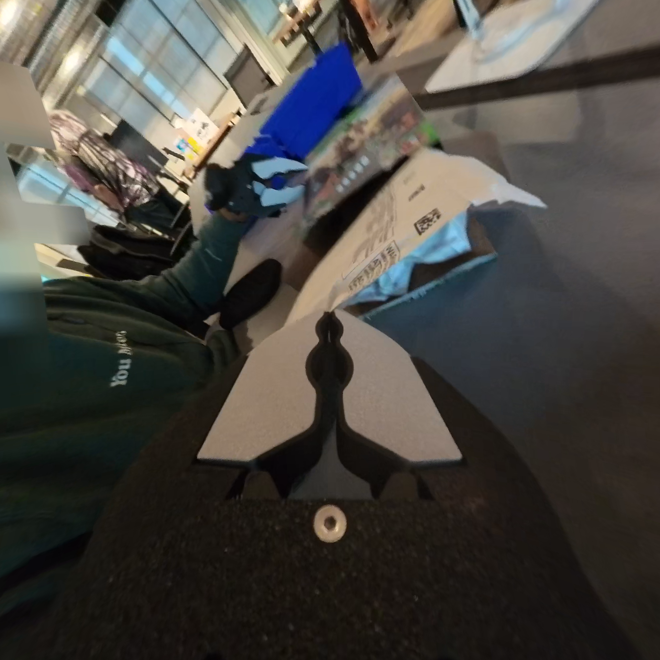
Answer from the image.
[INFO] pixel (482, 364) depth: 9.6 inches
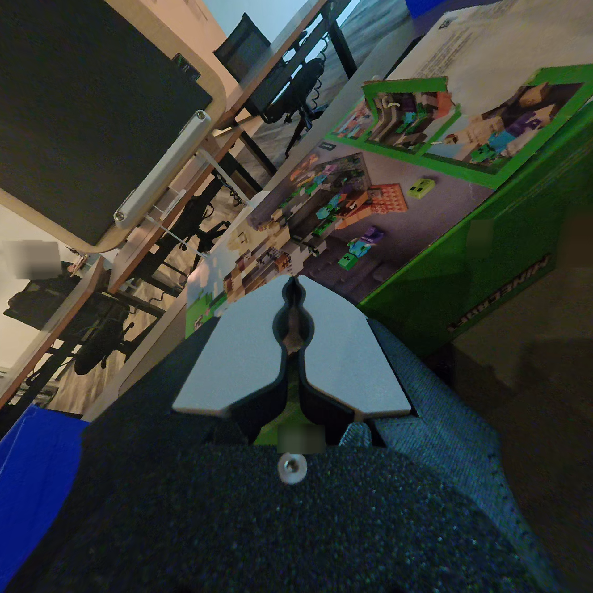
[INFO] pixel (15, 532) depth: 11.1 inches
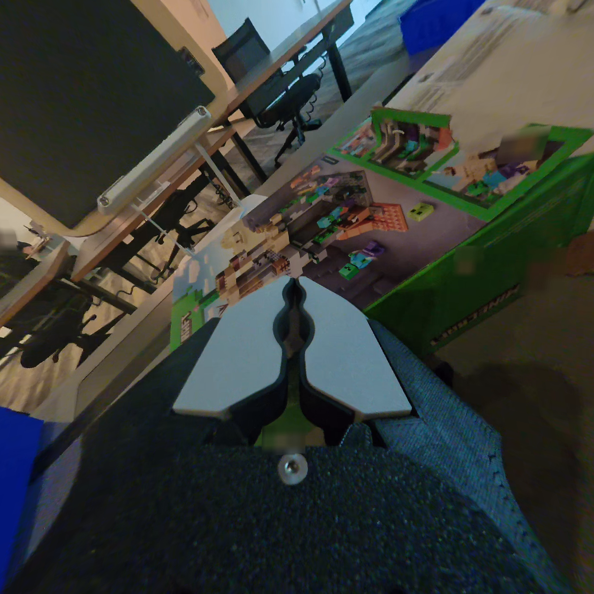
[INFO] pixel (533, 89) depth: 5.8 inches
